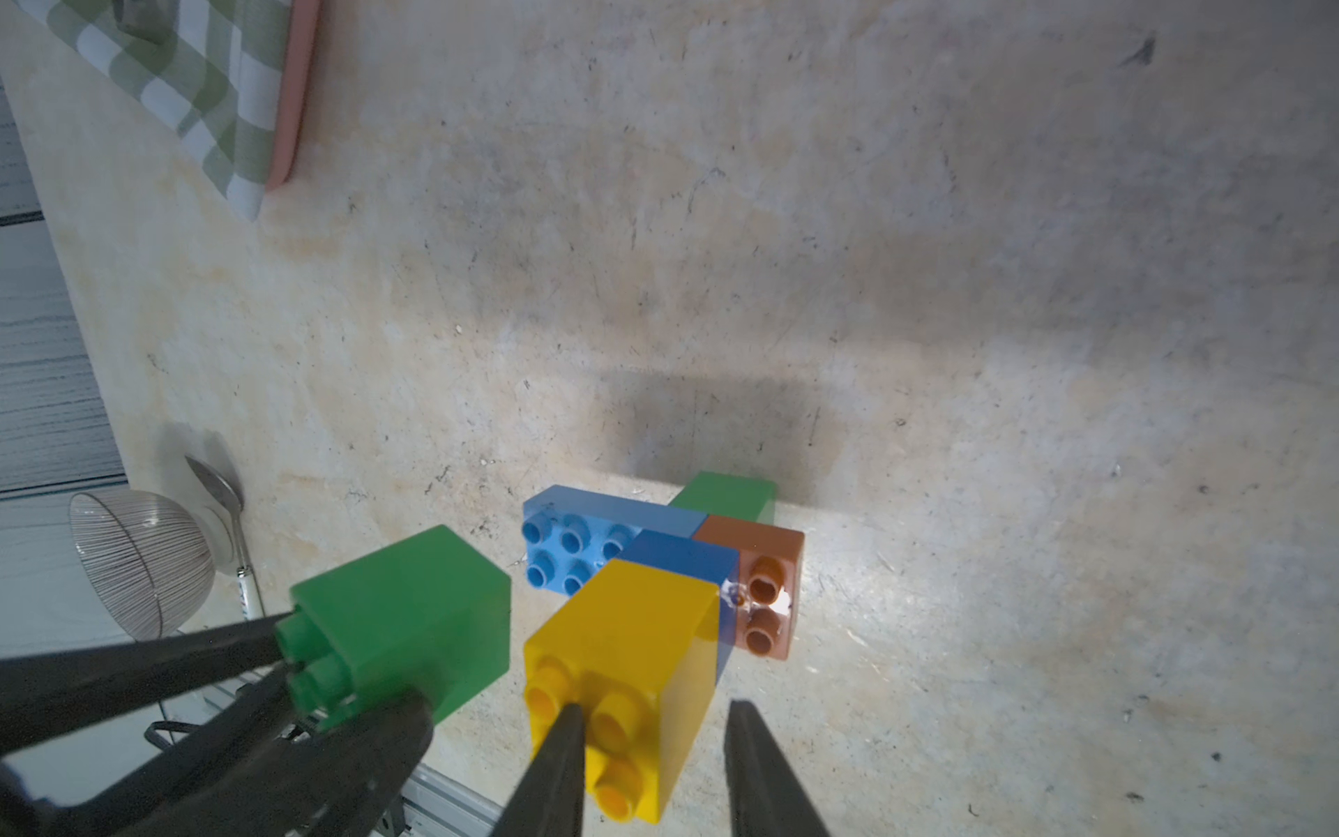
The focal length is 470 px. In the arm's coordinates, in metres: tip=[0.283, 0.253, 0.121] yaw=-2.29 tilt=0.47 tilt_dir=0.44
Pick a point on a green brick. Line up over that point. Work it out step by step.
Green brick: at (741, 498)
Going straight down, the gripper lands at: (665, 712)
Offset right in the image ≈ -0.011 m (as if seen from straight overhead; perspective puts the point's pixel right of the landing spot)
Offset up in the image ≈ 0.008 m
Image right, in the arm's axes = (cos(yaw), sin(yaw)) = (cos(-2.29), sin(-2.29)) = (-0.659, -0.752)
Image up, in the arm's axes = (-sin(yaw), cos(yaw)) = (0.752, -0.659)
Move = offset right × image right + offset up × image up = -0.011 × (-0.659, -0.752) + 0.008 × (0.752, -0.659) = (0.013, 0.003) m
Goal = tip + move = (0.283, 0.253) + (0.013, 0.003) = (0.296, 0.256) m
Distance to move = √(0.013² + 0.003²) = 0.013 m
Lined up before moving (within 0.02 m)? 0.013 < 0.02, so yes
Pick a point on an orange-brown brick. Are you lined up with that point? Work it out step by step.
Orange-brown brick: at (769, 547)
Going straight down, the gripper lands at: (665, 712)
Offset right in the image ≈ 0.008 m
Offset up in the image ≈ 0.009 m
Image right, in the arm's axes = (cos(yaw), sin(yaw)) = (cos(-2.29), sin(-2.29)) = (-0.659, -0.752)
Image up, in the arm's axes = (-sin(yaw), cos(yaw)) = (0.752, -0.659)
Move = offset right × image right + offset up × image up = 0.008 × (-0.659, -0.752) + 0.009 × (0.752, -0.659) = (0.001, -0.012) m
Goal = tip + move = (0.283, 0.253) + (0.001, -0.012) = (0.284, 0.241) m
Distance to move = √(0.001² + (-0.012)²) = 0.012 m
Lined up (within 0.02 m)? 0.012 < 0.02, so yes
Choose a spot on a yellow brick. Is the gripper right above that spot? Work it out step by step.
Yellow brick: at (621, 655)
Going straight down, the gripper lands at: (665, 712)
Offset right in the image ≈ -0.009 m
Offset up in the image ≈ 0.011 m
Image right, in the arm's axes = (cos(yaw), sin(yaw)) = (cos(-2.29), sin(-2.29)) = (-0.659, -0.752)
Image up, in the arm's axes = (-sin(yaw), cos(yaw)) = (0.752, -0.659)
Move = offset right × image right + offset up × image up = -0.009 × (-0.659, -0.752) + 0.011 × (0.752, -0.659) = (0.014, 0.000) m
Goal = tip + move = (0.283, 0.253) + (0.014, 0.000) = (0.297, 0.253) m
Distance to move = √(0.014² + 0.000²) = 0.014 m
Lined up (within 0.02 m)? 0.014 < 0.02, so yes
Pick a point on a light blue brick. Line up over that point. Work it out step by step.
Light blue brick: at (579, 527)
Going straight down, the gripper lands at: (665, 712)
Offset right in the image ≈ -0.055 m
Offset up in the image ≈ 0.005 m
Image right, in the arm's axes = (cos(yaw), sin(yaw)) = (cos(-2.29), sin(-2.29)) = (-0.659, -0.752)
Image up, in the arm's axes = (-sin(yaw), cos(yaw)) = (0.752, -0.659)
Move = offset right × image right + offset up × image up = -0.055 × (-0.659, -0.752) + 0.005 × (0.752, -0.659) = (0.040, 0.038) m
Goal = tip + move = (0.283, 0.253) + (0.040, 0.038) = (0.323, 0.291) m
Distance to move = √(0.040² + 0.038²) = 0.055 m
Lined up before moving (within 0.02 m)? 0.055 ≥ 0.02, so no
